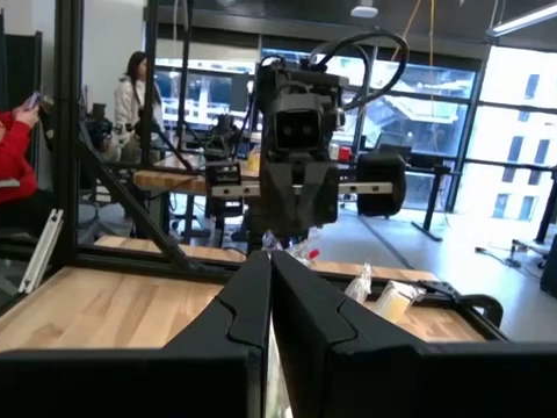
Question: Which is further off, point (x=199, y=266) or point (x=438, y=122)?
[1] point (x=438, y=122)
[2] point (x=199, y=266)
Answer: 1

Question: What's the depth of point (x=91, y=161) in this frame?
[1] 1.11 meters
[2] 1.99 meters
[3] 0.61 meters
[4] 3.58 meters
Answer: 3

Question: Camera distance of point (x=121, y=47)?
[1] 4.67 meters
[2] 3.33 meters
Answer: 2

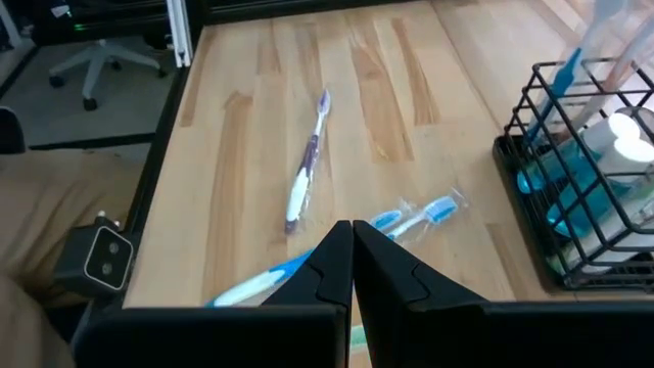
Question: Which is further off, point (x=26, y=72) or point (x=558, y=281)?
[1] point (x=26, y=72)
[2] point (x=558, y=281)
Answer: 1

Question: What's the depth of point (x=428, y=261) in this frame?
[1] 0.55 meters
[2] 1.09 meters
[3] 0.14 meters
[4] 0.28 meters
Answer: 4

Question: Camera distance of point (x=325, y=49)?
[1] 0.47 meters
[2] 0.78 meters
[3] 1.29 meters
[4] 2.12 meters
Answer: 1

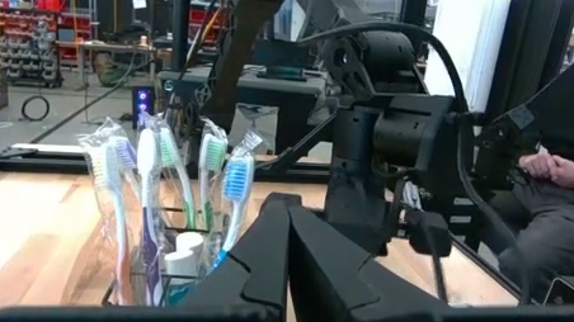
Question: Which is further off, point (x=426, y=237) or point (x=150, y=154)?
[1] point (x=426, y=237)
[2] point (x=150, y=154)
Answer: 1

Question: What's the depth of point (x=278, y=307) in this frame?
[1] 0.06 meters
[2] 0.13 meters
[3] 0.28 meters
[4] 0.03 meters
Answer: 1

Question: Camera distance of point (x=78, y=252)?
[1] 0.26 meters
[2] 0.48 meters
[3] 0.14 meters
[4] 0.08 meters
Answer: 2

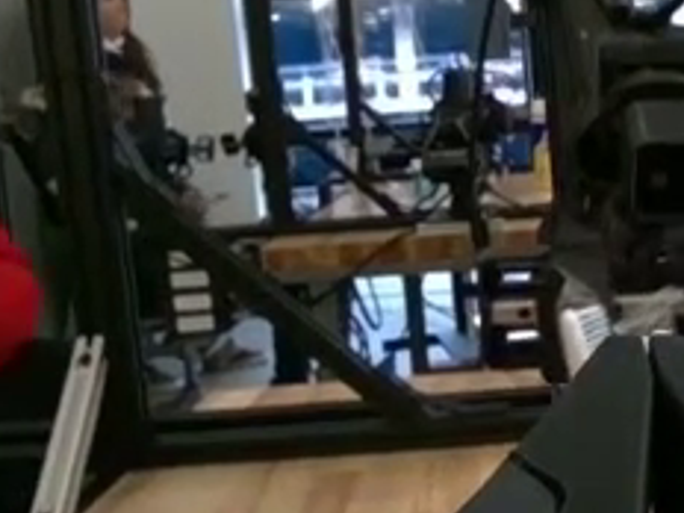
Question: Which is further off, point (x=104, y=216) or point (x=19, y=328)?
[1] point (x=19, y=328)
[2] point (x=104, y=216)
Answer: 1

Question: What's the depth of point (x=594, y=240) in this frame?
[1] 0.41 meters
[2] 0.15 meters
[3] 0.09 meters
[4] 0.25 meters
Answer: 1

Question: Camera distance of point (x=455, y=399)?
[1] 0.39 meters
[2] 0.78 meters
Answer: 2

